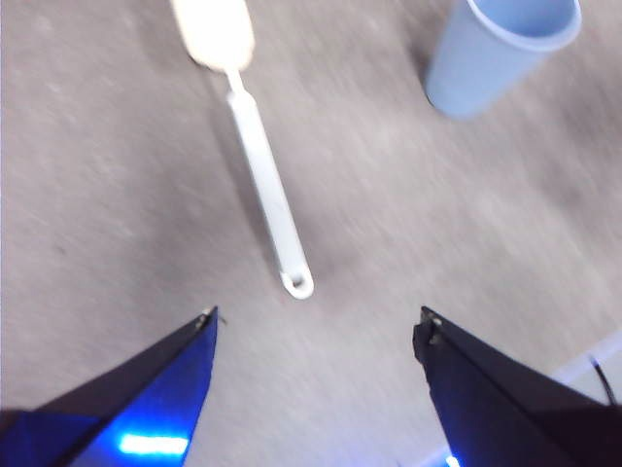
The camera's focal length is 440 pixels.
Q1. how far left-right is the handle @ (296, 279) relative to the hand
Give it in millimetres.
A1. Left: 15mm

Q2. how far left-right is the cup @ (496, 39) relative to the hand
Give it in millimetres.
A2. Right: 119mm

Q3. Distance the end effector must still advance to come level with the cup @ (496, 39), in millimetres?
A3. 210mm

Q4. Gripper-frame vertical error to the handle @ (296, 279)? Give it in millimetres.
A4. Down: 70mm

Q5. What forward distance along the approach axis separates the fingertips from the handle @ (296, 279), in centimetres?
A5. 17.1cm

